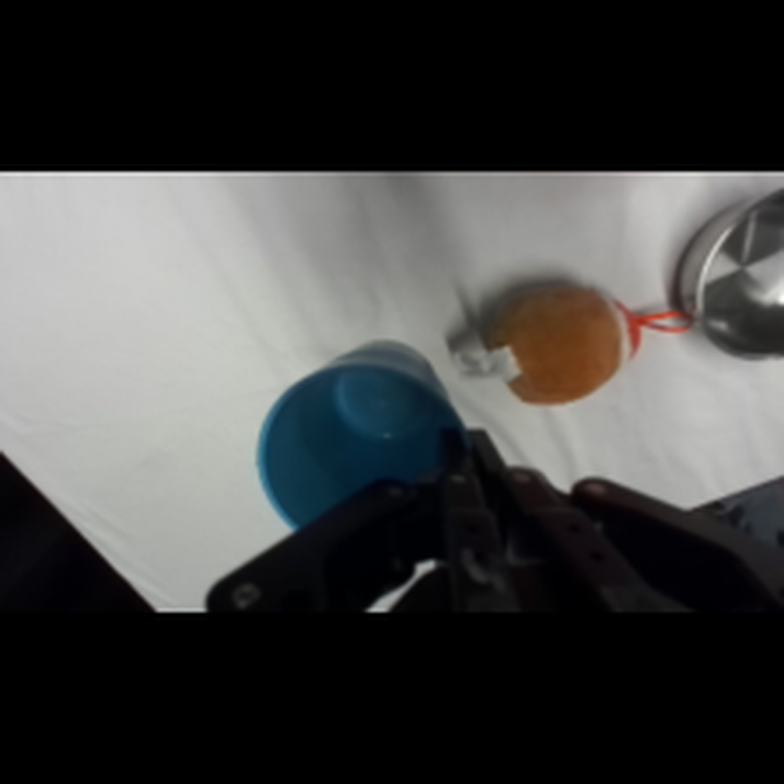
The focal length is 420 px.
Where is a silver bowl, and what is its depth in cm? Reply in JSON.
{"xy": [743, 278], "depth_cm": 34.6}
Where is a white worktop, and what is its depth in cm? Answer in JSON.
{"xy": [159, 299], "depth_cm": 39.2}
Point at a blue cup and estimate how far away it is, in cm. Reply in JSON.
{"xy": [355, 439], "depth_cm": 21.0}
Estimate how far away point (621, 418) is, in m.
0.433
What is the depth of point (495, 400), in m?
0.427
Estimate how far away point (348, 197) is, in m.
0.354
